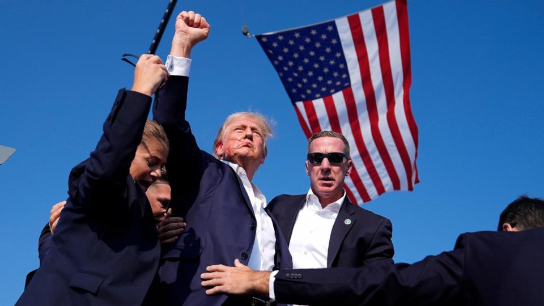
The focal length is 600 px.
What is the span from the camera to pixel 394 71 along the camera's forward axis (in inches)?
426

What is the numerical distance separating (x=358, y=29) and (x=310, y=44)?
912 millimetres

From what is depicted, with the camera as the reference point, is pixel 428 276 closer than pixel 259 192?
Yes

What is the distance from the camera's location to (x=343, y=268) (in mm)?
3600

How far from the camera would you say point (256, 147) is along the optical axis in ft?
16.7

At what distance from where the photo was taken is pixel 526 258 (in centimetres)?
322

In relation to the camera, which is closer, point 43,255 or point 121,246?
point 121,246

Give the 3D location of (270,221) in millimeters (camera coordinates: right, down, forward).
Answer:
(-15, 512, 4492)

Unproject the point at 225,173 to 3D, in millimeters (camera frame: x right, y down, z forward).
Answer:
(-337, 149, 4320)

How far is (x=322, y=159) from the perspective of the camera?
581 cm

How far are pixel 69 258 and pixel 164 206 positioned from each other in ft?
4.18

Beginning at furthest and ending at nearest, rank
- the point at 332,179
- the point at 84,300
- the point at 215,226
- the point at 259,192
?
the point at 332,179 → the point at 259,192 → the point at 215,226 → the point at 84,300

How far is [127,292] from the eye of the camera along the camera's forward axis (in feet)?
10.2

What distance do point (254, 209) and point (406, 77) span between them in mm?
7181

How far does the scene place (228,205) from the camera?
4.08 m

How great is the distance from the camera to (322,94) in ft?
35.4

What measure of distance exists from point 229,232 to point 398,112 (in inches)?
297

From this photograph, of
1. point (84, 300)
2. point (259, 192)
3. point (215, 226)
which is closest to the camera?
point (84, 300)

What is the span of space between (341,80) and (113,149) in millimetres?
8141

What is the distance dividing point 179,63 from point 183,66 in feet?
0.10

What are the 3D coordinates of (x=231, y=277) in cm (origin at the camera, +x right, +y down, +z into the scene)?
(-24, 75, 361)

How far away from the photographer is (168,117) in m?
3.74

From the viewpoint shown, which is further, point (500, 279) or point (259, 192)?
point (259, 192)
